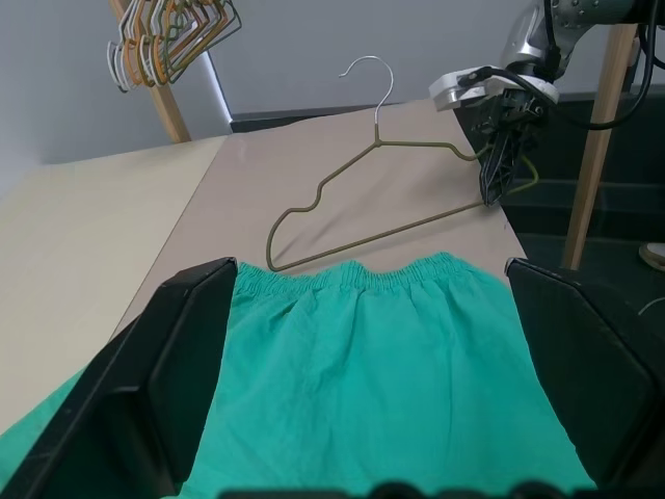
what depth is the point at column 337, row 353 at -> roughly 27.9cm
